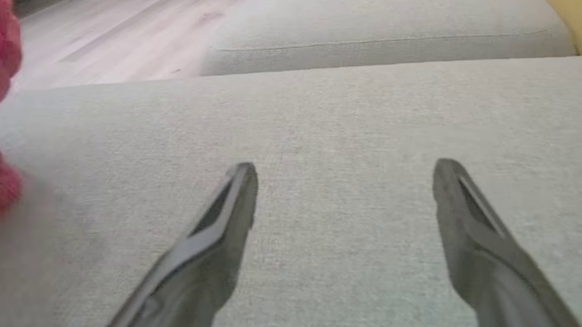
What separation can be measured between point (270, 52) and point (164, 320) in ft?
1.962

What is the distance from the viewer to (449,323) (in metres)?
0.177

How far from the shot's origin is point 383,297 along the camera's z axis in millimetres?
192

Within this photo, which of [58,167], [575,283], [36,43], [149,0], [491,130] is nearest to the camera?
[575,283]

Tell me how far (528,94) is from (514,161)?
100 millimetres

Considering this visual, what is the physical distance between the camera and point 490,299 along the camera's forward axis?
2.87 inches

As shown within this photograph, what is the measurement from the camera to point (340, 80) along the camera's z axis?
391mm

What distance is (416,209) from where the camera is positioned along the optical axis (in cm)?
22.9

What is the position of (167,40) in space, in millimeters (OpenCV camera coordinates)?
(-521, -527, 1901)

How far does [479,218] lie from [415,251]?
129 millimetres

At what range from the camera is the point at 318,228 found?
9.06 inches

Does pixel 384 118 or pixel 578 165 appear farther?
pixel 384 118

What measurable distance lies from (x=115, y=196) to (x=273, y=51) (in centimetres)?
40.9

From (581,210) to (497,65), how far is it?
213 mm

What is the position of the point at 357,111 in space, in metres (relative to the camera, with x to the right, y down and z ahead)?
(0.050, -0.040, 0.327)

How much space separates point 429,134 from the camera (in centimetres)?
28.4

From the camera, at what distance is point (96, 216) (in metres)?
0.270

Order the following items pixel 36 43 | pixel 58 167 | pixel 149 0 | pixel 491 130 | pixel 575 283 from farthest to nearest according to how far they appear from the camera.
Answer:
pixel 149 0 > pixel 36 43 > pixel 58 167 > pixel 491 130 > pixel 575 283

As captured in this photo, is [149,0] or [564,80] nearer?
[564,80]

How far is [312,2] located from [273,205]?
53.4 cm

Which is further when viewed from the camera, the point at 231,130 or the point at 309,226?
the point at 231,130

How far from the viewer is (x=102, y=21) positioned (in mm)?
2321

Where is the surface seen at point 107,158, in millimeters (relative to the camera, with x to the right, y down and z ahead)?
(-128, -4, 323)
